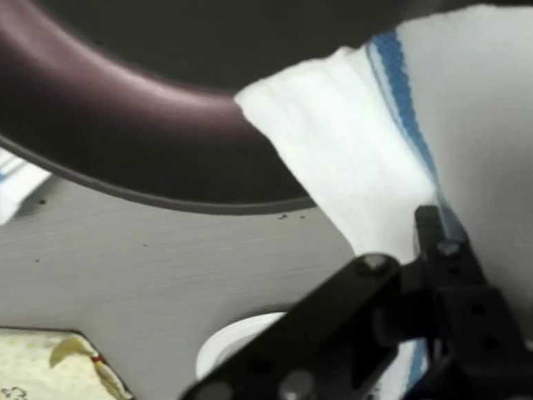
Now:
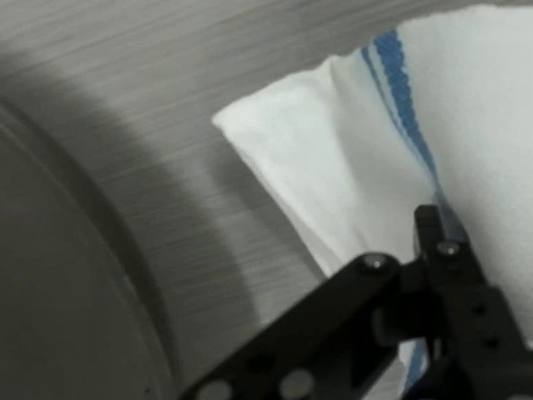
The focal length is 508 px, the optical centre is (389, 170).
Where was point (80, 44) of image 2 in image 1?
out of view
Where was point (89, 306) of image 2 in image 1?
out of view
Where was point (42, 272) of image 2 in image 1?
out of view
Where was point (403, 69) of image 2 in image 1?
moved
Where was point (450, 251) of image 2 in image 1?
on the gripper
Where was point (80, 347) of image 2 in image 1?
out of view
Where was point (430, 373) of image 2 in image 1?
on the gripper
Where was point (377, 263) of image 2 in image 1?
on the gripper
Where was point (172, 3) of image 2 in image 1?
out of view
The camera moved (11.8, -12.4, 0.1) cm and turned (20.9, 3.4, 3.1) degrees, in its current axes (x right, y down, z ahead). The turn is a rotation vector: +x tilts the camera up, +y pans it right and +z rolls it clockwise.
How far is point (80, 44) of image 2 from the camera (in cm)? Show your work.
Same point in image 1: out of view, so can't triangulate
Depth ≈ 19.6 cm
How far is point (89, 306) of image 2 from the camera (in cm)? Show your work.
Same point in image 1: out of view, so can't triangulate
Depth ≈ 22.7 cm
